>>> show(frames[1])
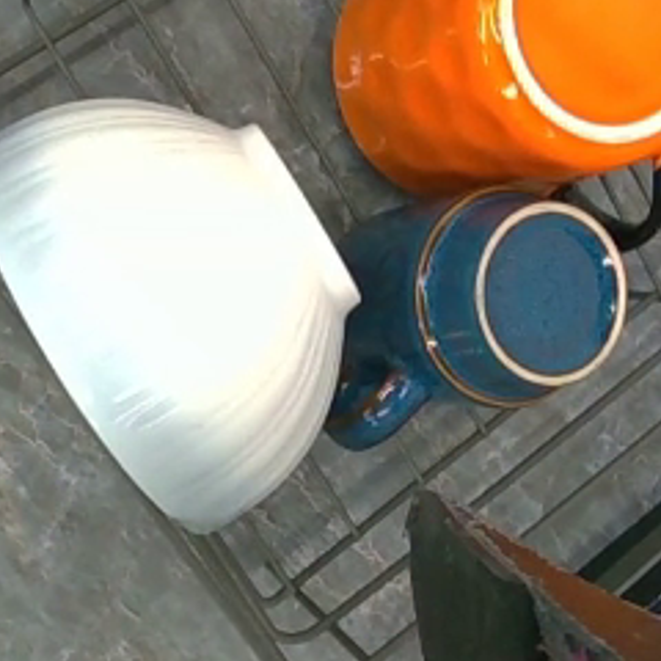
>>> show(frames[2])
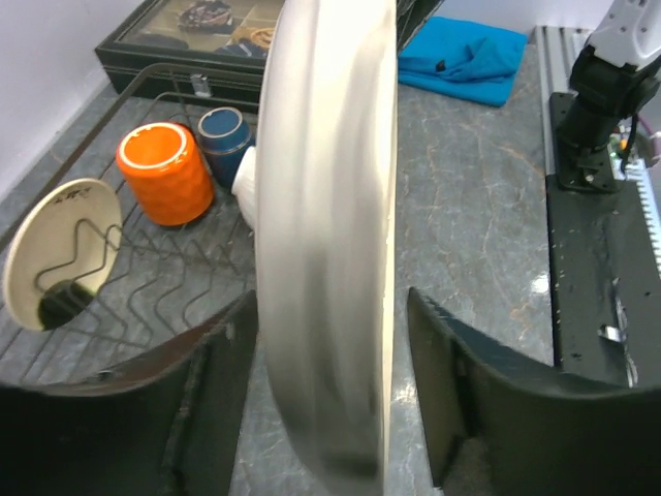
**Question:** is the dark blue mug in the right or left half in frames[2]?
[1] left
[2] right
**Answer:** 1

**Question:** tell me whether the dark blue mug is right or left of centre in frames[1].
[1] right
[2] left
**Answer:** 1

